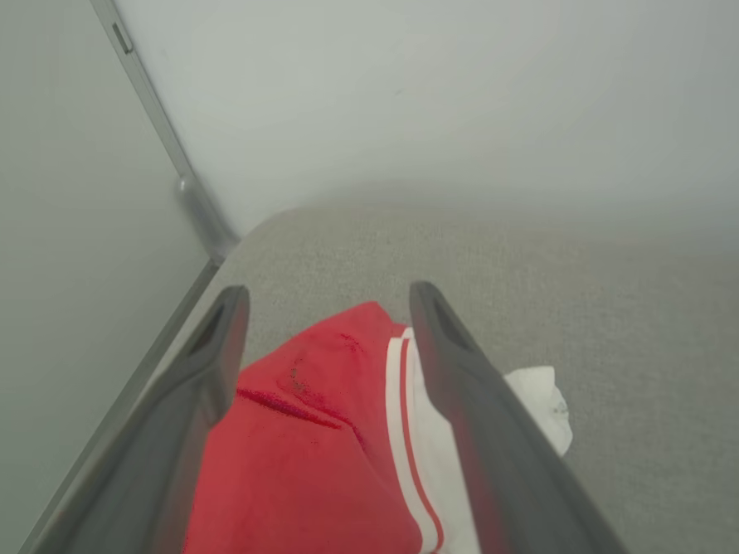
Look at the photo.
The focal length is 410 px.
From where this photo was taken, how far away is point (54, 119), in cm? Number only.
41.8

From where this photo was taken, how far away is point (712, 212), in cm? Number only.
45.5

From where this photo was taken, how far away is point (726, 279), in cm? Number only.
32.6

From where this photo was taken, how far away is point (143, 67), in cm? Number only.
54.6

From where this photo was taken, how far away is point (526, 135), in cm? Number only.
45.4

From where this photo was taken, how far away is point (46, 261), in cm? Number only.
45.0

